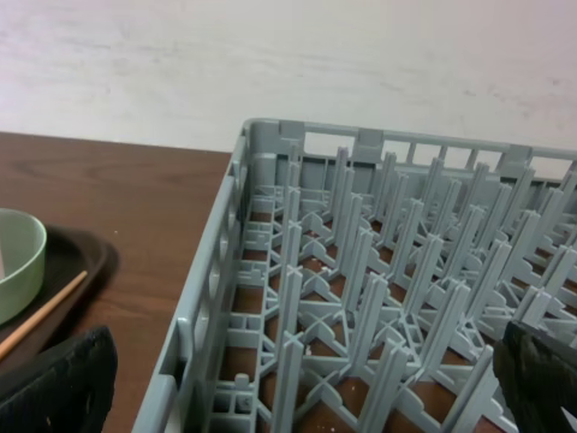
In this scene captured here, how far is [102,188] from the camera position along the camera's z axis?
19.03 inches

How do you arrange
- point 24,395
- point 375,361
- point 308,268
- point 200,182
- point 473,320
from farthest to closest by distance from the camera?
point 200,182 → point 308,268 → point 473,320 → point 375,361 → point 24,395

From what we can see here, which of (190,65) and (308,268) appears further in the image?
(190,65)

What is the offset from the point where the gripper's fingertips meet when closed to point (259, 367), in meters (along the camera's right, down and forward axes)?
(-0.022, 0.068, 0.170)

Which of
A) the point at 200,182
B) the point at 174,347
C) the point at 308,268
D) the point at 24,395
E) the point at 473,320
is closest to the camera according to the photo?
the point at 24,395

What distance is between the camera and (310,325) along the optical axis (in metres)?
0.296

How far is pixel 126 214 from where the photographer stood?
438 millimetres

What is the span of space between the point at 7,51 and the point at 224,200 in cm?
48.3

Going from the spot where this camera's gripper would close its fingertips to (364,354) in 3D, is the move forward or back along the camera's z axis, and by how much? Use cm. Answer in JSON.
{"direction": "forward", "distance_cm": 17.3}

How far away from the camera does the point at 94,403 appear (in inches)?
3.45

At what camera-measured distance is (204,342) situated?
0.219m

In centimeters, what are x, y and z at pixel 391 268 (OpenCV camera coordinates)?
(9.8, 5.0, 37.0)

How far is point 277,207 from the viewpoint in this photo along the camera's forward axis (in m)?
0.453

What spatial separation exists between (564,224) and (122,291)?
19.64 inches

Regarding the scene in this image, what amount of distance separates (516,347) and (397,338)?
22.6cm

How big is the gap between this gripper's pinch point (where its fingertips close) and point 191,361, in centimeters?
11.5

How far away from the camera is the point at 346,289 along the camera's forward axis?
316 mm

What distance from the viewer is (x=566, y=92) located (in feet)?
1.806

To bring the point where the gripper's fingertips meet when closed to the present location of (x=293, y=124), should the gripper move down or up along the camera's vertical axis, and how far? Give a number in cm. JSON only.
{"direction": "up", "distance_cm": 14.3}

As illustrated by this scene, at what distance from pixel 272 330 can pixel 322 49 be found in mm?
399

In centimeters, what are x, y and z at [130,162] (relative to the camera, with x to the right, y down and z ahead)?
(-22.0, -7.5, 54.9)

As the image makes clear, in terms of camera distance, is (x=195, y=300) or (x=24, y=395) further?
(x=195, y=300)

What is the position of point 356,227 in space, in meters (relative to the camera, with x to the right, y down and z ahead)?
(0.059, 0.010, 0.337)

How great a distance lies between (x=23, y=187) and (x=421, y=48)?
1.767 feet

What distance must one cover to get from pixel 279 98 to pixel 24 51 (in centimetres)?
35.9

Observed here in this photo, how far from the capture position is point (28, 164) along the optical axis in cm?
51.9

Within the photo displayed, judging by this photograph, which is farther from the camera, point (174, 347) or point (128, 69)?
point (128, 69)
